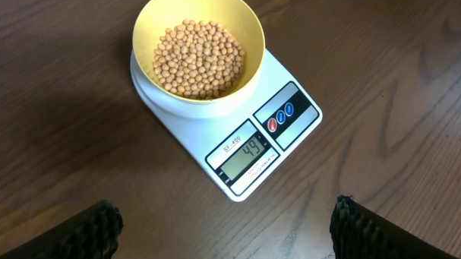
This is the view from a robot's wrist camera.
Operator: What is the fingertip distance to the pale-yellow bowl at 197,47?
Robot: 7.9 in
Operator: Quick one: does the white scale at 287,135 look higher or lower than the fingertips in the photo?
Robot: higher
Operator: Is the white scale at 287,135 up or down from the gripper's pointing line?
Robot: down
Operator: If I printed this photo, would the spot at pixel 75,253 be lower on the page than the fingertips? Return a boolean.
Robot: true
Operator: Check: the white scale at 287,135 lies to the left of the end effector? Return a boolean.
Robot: false
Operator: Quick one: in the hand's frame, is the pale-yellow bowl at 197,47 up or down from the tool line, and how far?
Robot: up: 1.4 in
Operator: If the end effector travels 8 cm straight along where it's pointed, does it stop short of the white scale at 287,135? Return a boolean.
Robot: true
